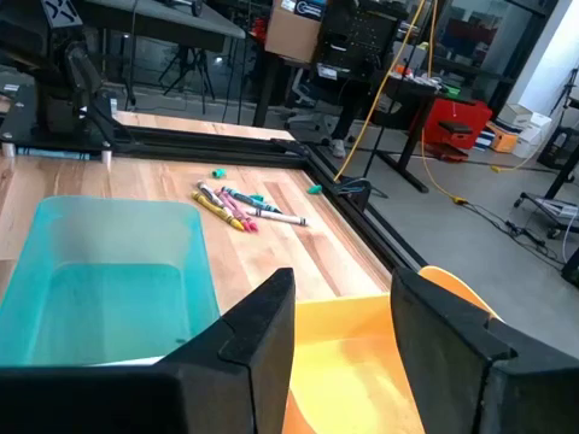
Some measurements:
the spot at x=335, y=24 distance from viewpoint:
6.8ft.
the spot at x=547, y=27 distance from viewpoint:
14.0ft.
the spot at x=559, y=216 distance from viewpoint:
9.8ft.
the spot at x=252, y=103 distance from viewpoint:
11.4ft.
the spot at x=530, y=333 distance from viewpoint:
6.1ft.
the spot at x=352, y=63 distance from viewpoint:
7.3ft.
